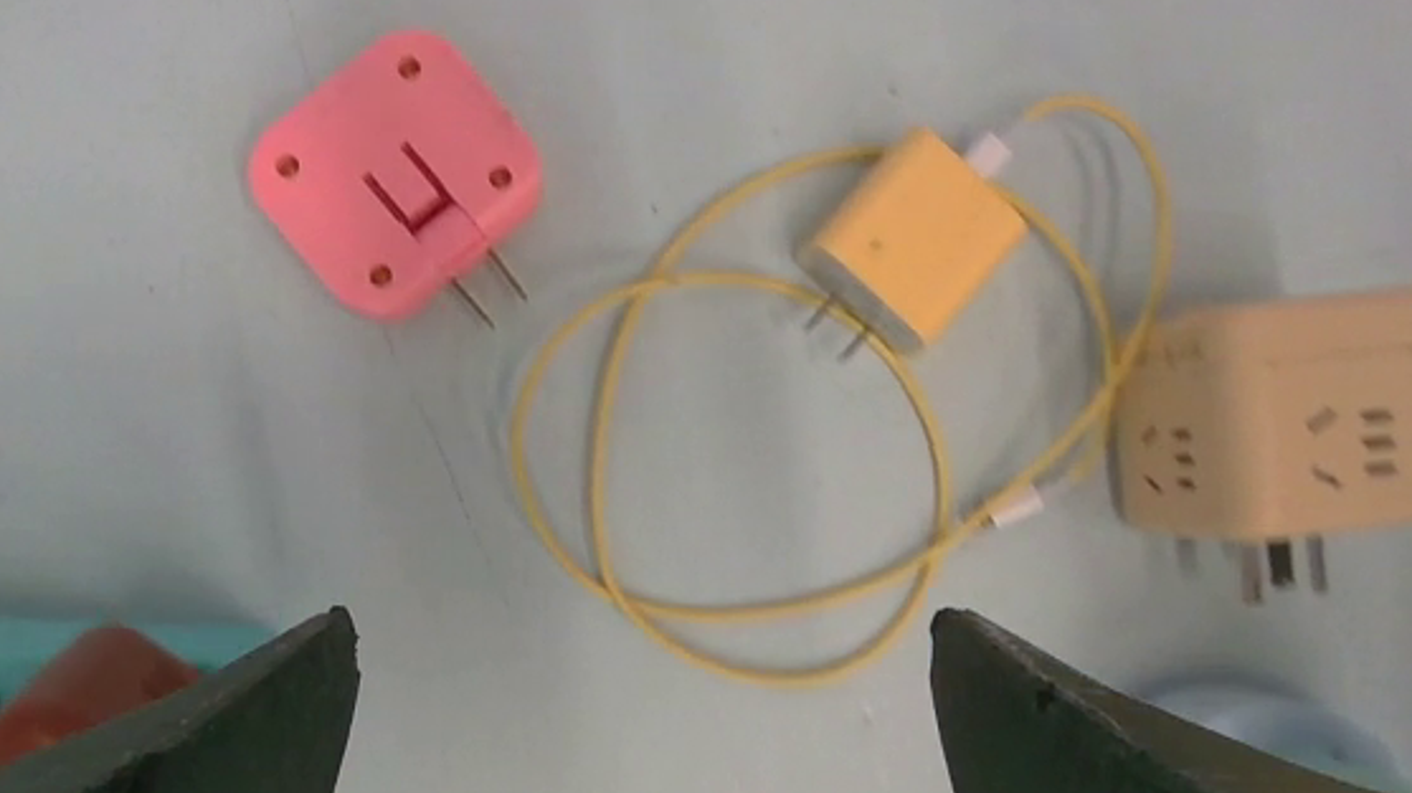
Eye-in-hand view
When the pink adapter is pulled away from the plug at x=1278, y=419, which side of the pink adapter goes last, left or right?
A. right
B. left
A
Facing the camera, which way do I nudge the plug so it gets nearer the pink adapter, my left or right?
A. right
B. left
A
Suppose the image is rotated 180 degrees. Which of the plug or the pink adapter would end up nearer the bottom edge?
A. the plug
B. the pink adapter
B
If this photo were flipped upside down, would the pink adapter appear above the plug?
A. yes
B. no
B
